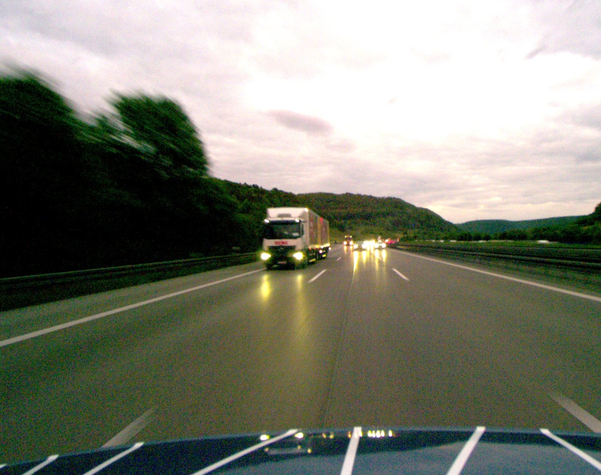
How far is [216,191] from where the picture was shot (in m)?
34.6

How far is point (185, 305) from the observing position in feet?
34.6

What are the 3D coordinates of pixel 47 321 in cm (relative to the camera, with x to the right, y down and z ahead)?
(-561, 193, 926)

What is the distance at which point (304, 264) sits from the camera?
21505mm

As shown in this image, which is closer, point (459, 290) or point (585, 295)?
point (585, 295)

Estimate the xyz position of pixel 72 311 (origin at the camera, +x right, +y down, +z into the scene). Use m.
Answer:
(-5.74, 1.93, 10.43)

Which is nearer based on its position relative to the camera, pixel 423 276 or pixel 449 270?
pixel 423 276

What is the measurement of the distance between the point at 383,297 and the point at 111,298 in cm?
868

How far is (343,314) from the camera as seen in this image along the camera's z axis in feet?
27.4

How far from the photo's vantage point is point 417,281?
1443cm

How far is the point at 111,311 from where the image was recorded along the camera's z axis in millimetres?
10339

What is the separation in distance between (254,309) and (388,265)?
16.0 m

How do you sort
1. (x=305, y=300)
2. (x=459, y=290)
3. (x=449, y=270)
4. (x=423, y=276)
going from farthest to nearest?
(x=449, y=270) > (x=423, y=276) > (x=459, y=290) > (x=305, y=300)

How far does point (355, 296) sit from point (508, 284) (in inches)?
233

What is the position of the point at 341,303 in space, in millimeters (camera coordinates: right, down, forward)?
(1158, 1780, 9652)

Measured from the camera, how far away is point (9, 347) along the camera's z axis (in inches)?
278

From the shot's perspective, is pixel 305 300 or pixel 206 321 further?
pixel 305 300

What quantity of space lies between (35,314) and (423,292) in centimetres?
1058

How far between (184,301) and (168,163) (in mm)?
18118

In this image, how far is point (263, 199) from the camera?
57584 millimetres

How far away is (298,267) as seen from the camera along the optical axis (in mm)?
23889

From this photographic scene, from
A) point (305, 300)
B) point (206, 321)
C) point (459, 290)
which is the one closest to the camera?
point (206, 321)

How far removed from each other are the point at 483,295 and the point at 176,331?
27.0 ft
